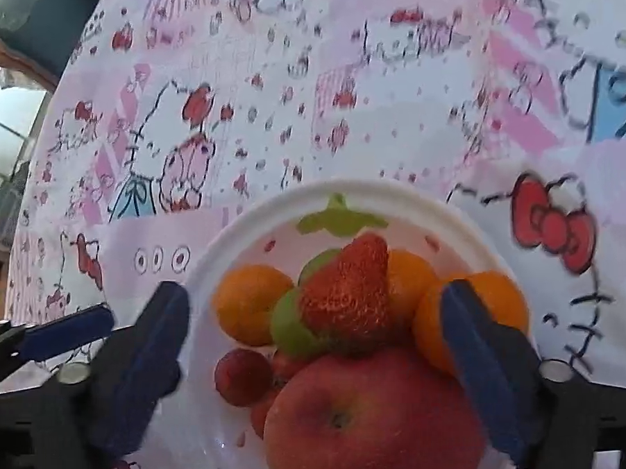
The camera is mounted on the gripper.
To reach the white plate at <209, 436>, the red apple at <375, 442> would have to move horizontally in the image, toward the left.
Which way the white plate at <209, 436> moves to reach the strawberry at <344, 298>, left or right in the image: right.
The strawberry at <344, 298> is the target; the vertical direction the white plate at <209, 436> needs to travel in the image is up.
